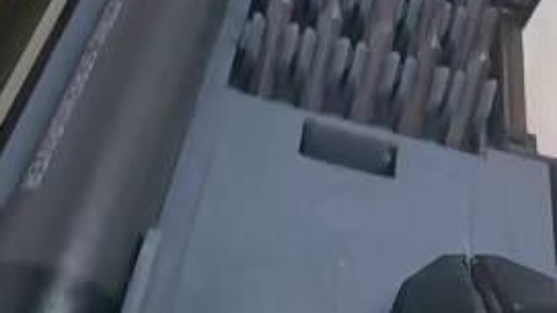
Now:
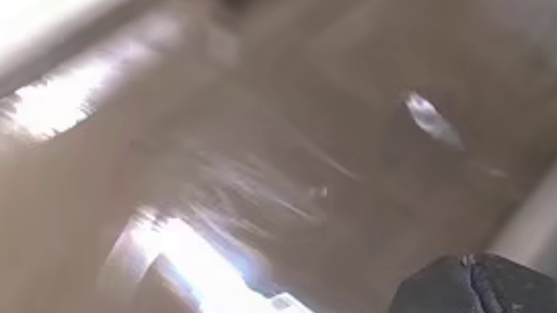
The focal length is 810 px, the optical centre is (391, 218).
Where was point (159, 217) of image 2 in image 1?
out of view
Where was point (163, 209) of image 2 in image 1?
out of view
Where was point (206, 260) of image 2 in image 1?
out of view
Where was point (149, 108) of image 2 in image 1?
out of view
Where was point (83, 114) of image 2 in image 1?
out of view
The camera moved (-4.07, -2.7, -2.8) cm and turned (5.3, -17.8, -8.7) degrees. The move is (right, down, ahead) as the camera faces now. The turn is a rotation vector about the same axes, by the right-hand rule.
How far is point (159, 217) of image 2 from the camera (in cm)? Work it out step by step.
Match in image 1: out of view, so can't triangulate
Depth by eye ≈ 13.5 cm
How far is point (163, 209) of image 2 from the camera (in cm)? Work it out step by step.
Match in image 1: out of view, so can't triangulate
Depth by eye ≈ 13.6 cm
